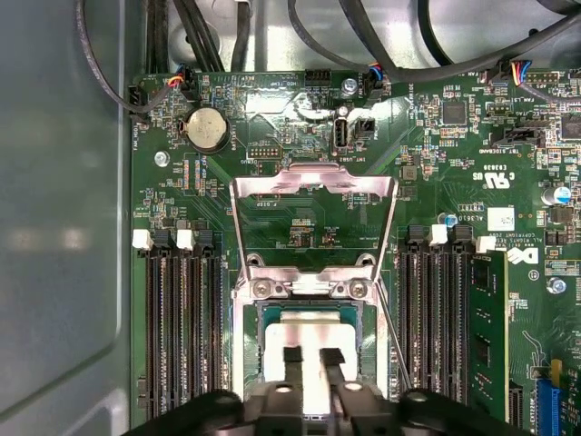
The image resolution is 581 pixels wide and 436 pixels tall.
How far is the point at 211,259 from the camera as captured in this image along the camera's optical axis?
17.5 cm

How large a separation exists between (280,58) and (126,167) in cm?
10.0

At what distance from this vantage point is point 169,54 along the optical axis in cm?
19.9

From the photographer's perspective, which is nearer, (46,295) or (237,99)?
(46,295)

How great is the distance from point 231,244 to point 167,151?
2.26 inches

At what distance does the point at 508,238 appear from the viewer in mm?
176

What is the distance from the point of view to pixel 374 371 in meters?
0.175

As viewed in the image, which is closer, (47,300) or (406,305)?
(47,300)

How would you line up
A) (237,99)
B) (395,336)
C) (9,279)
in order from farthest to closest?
(237,99) → (395,336) → (9,279)

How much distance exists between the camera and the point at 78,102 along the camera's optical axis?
0.471 feet

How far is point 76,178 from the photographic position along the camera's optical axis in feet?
0.469

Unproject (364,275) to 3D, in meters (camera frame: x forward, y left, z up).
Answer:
(0.172, -0.035, -0.025)

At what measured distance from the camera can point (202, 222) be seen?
0.179 metres

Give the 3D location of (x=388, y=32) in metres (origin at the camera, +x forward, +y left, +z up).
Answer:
(0.192, -0.053, 0.103)

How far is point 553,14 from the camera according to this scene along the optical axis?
0.190 m

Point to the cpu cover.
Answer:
[263, 186]

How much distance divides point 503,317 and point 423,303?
0.121 feet
